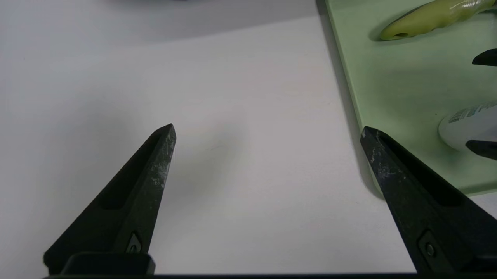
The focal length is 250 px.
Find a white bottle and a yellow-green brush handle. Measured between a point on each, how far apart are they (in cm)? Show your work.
White bottle: at (468, 125), depth ~ 22.2 cm
Yellow-green brush handle: at (439, 14), depth ~ 25.5 cm
Gap across the image ~ 11.7 cm
Depth gap = 25.5 - 22.2 = 3.3 cm
Total distance = sqrt(gap across the image**2 + depth gap**2) = sqrt(11.7**2 + 3.3**2) = 12.2 cm
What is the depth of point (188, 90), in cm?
27.1
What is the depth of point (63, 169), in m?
0.256
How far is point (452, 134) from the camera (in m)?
0.240
